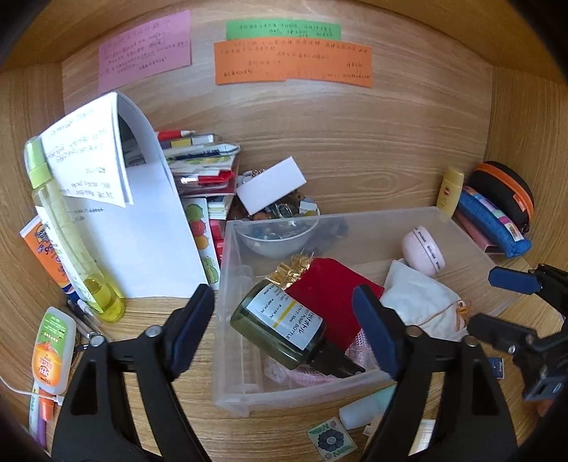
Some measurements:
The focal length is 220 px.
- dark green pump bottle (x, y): (280, 329)
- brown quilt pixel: Brown quilt not visible
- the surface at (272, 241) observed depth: 21.7 centimeters
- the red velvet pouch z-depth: 15.9 centimeters
